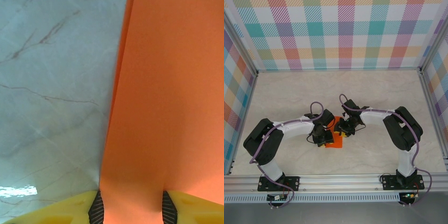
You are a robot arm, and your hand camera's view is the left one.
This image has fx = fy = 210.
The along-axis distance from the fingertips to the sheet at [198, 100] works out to 6 millimetres.
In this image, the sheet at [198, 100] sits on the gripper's right.
